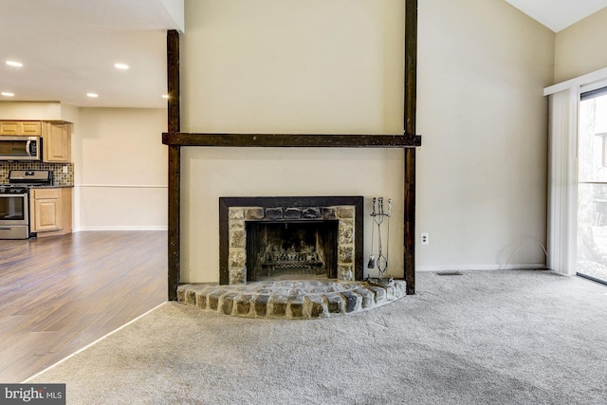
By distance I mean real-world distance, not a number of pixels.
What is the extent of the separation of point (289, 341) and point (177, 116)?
77.4 inches

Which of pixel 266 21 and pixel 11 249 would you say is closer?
pixel 266 21

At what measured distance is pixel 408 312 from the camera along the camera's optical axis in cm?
257

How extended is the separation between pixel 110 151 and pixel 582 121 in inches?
291

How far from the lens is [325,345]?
2.06m

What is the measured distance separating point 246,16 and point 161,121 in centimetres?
448

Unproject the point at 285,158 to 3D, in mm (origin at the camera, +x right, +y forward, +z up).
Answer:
(-153, 2984, 381)

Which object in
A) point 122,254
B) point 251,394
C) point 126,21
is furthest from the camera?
point 122,254

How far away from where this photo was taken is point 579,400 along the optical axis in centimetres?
153

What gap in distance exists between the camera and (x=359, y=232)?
3012mm

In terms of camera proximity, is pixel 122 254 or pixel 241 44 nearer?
pixel 241 44

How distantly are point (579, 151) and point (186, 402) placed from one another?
4085 millimetres

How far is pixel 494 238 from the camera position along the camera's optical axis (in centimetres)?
364

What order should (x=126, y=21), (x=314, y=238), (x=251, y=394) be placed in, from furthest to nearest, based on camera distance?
1. (x=314, y=238)
2. (x=126, y=21)
3. (x=251, y=394)

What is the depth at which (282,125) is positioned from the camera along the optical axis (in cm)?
296

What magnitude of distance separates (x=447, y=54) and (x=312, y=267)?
8.44 feet

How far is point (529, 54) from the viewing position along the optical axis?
364cm

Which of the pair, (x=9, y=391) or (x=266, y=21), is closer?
(x=9, y=391)

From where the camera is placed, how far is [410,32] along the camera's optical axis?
9.63 ft

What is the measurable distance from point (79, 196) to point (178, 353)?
605cm

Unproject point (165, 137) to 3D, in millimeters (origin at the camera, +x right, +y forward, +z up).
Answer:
(-1109, 2742, 526)

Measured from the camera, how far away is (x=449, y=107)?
353 cm

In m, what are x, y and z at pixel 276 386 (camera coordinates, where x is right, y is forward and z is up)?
(-0.13, 1.64, -0.88)
